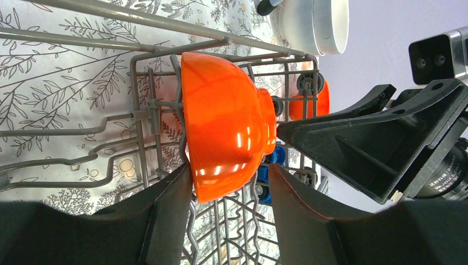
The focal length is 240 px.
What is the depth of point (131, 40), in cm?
18.0
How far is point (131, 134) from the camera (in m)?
0.186
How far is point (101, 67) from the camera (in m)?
0.163
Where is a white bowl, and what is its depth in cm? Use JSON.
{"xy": [294, 16], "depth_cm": 34.5}
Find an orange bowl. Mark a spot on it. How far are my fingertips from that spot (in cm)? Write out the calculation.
Where the fingertips would meet: at (231, 165), depth: about 14.9 cm
Orange bowl: at (228, 107), depth: about 13.6 cm
Ahead = object depth - fingertip depth = 13.6 - 14.9 = -1.3 cm
Right of the fingertips: about -0.2 cm
Down from the fingertips: about -3.5 cm
Distance = sqrt(ahead^2 + right^2 + down^2) = sqrt((-1.3)^2 + (-0.2)^2 + (-3.5)^2) = 3.7 cm
